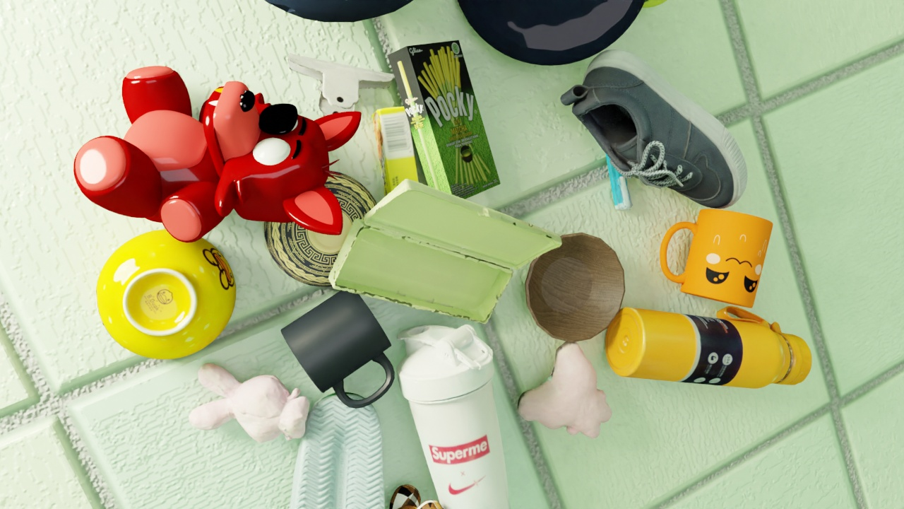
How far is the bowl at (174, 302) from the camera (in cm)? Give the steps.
Opposite edges: (96, 292), (236, 292)
Real size: about 12.3 cm
Size in pixels = 236 - 96 = 140 px
Focal length: about 650 px
Depth = focal length * real size / size in pixels = 650 * 12.3 / 140 = 57.1 cm
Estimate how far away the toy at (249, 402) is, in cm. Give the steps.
Opposite edges: (198, 380), (309, 404)
Real size: about 10.7 cm
Size in pixels = sqrt((309 - 198)^2 + (404 - 380)^2) = 114 px
Depth = focal length * real size / size in pixels = 650 * 10.7 / 114 = 61.0 cm
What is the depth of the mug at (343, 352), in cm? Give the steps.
Opposite edges: (315, 307), (376, 401)
Real size: about 10.5 cm
Size in pixels = sqrt((376 - 315)^2 + (401 - 307)^2) = 112 px
Depth = focal length * real size / size in pixels = 650 * 10.5 / 112 = 60.9 cm
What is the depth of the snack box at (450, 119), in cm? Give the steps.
Opposite edges: (420, 44), (464, 198)
Real size: about 15.5 cm
Size in pixels = sqrt((464 - 420)^2 + (198 - 44)^2) = 160 px
Depth = focal length * real size / size in pixels = 650 * 15.5 / 160 = 63.0 cm
